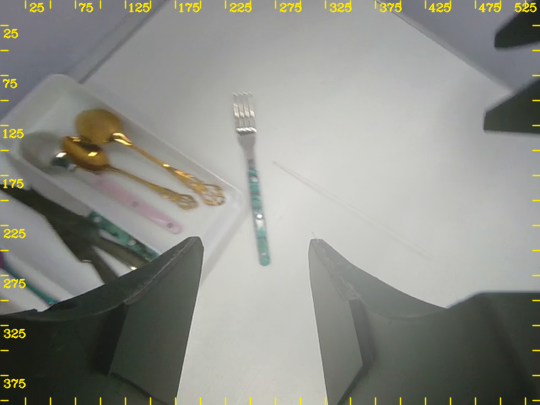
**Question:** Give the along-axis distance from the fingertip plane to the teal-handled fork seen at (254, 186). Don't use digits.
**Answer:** nineteen centimetres

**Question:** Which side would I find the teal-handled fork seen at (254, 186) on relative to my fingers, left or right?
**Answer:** left

